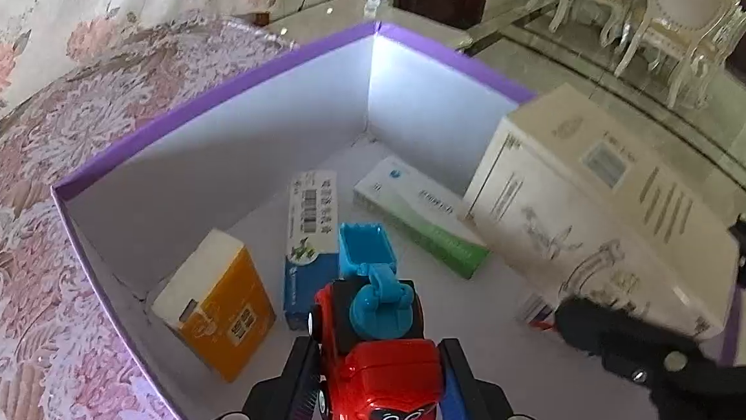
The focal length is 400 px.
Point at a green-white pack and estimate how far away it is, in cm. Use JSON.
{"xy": [421, 213], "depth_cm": 27.3}
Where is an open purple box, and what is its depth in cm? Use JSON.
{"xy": [229, 90], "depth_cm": 20.0}
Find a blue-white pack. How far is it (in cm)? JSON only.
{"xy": [308, 239], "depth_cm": 24.2}
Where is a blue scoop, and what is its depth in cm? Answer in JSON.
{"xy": [383, 310], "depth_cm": 11.3}
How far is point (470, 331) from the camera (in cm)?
24.5
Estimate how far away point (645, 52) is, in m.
2.281
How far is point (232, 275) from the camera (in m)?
0.172
